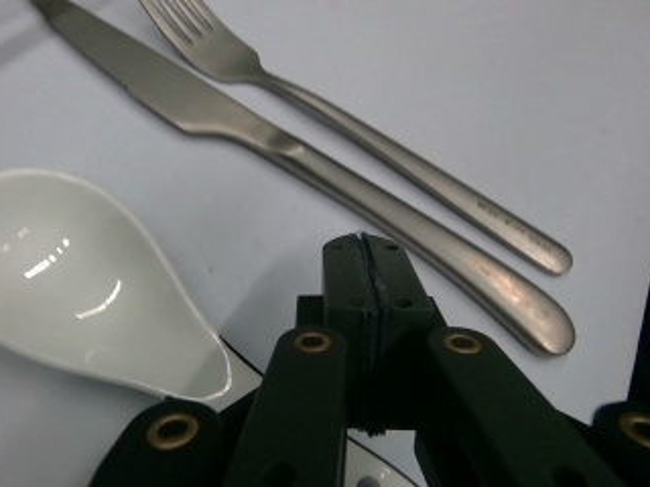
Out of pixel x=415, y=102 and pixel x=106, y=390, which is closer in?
pixel x=106, y=390
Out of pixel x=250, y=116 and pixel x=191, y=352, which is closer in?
pixel x=191, y=352
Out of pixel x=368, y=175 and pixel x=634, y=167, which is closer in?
pixel x=368, y=175
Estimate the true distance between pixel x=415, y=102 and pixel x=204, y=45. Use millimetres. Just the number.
86
